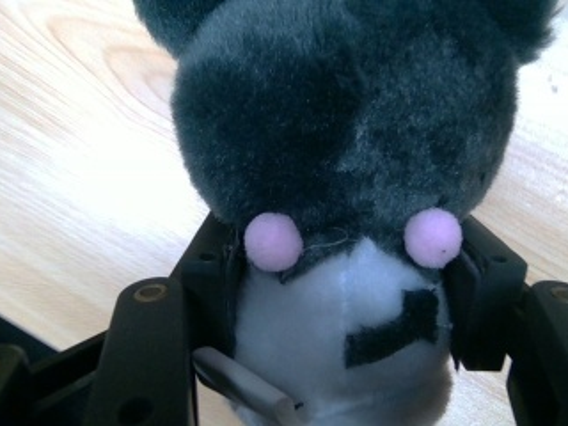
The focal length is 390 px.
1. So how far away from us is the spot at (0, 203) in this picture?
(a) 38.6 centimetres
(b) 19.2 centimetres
(b) 19.2 centimetres
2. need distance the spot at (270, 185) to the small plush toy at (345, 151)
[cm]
1.5 centimetres
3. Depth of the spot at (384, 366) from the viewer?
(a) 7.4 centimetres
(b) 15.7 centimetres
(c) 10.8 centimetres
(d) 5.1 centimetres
(a) 7.4 centimetres
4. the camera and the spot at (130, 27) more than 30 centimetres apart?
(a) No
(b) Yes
(a) No
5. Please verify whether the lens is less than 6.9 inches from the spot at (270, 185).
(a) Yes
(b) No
(a) Yes
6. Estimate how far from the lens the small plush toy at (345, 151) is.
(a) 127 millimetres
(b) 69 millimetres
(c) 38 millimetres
(b) 69 millimetres
